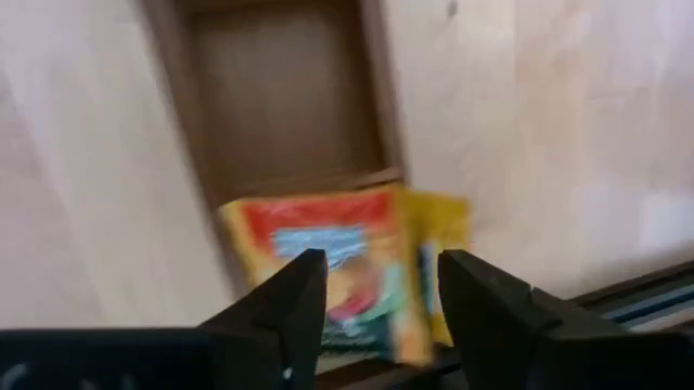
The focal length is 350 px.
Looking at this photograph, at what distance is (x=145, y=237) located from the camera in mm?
170

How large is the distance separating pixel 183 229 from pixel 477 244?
16.9cm

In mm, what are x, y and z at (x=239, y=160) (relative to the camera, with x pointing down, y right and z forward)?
(-17, -54, 172)

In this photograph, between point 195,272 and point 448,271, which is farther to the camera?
point 195,272

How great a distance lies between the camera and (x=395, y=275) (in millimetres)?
133

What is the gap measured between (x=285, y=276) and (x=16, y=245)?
0.16 metres

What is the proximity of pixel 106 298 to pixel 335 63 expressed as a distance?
16.3cm

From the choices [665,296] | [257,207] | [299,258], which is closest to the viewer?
[299,258]

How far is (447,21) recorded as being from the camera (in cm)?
18.0

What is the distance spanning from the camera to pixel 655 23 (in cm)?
21.1

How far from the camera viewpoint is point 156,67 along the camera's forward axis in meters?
0.15

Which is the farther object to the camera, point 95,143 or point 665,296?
point 665,296

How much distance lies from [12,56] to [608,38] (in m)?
0.30

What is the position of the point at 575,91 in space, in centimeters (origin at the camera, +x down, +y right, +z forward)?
(-6.3, 13.6, 20.9)

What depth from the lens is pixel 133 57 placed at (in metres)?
0.15

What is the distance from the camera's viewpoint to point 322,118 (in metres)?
0.18

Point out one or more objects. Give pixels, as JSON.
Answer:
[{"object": "red-and-yellow sachet", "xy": [331, 260]}]

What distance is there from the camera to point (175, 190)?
0.17 m
